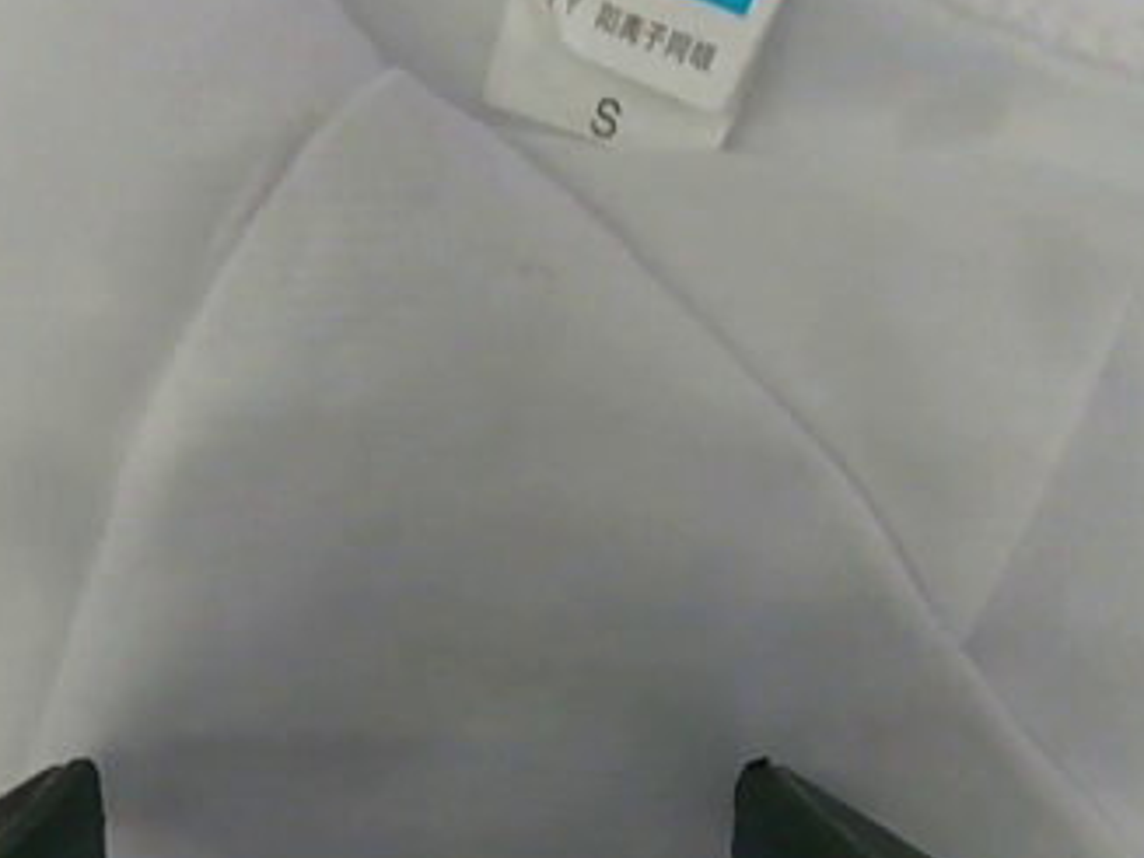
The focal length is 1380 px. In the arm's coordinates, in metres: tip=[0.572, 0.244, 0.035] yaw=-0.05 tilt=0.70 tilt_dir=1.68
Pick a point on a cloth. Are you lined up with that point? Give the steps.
Cloth: pixel (5, 320)
Where the gripper would land if lowered straight down: (425, 764)
Offset right in the image ~ -0.047 m
Offset up in the image ~ 0.050 m
Image right, in the arm's axes = (cos(yaw), sin(yaw)) = (cos(-0.05), sin(-0.05)) = (0.999, -0.050)
Image up, in the arm's axes = (-sin(yaw), cos(yaw)) = (0.050, 0.999)
Move = offset right * image right + offset up * image up = -0.047 * (0.999, -0.050) + 0.050 * (0.050, 0.999) = (-0.044, 0.052) m
Target = tip + move = (0.572, 0.244) + (-0.044, 0.052) = (0.528, 0.296) m
Distance to move = sqrt((-0.044)**2 + 0.052**2) = 0.068 m
Lined up (within 0.02 m)? 0.068 >= 0.02, so no
